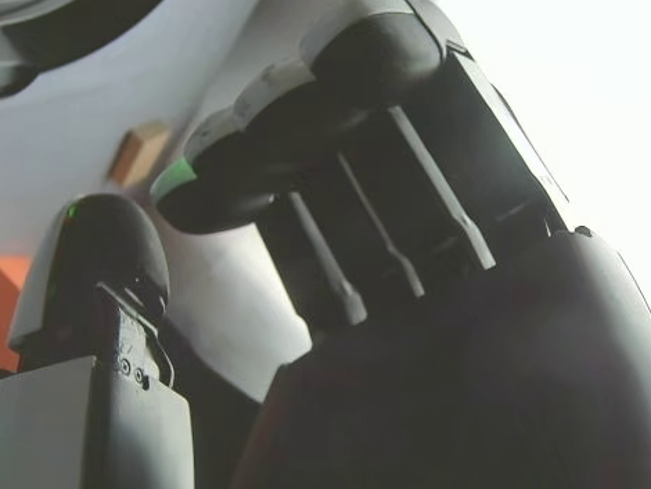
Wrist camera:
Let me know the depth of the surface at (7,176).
From the viewpoint of this photo, the surface at (7,176) is 28.8 cm away.

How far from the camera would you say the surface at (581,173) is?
The distance from the camera to the surface at (581,173) is 35.7 cm.

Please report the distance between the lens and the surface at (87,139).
The distance between the lens and the surface at (87,139) is 32.1 cm.

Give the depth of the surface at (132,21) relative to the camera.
The camera is separated from the surface at (132,21) by 22.2 cm.

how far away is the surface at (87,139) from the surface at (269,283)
Measured in 3D, the distance from the surface at (269,283) to the surface at (87,139) is 22.0 cm.

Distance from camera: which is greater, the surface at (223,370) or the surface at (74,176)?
Seen from the camera, of the surface at (223,370) and the surface at (74,176) the further one is the surface at (223,370).

